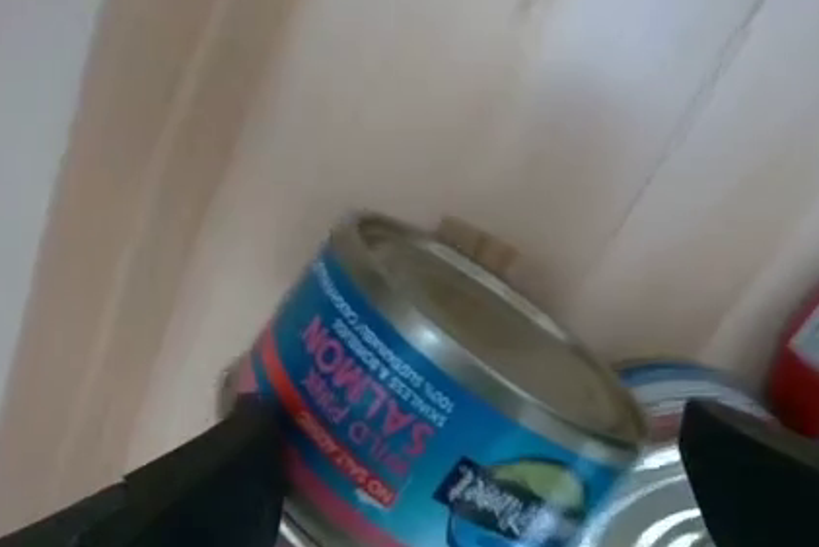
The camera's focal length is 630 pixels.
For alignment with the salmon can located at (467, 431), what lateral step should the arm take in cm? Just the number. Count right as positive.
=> -0.5
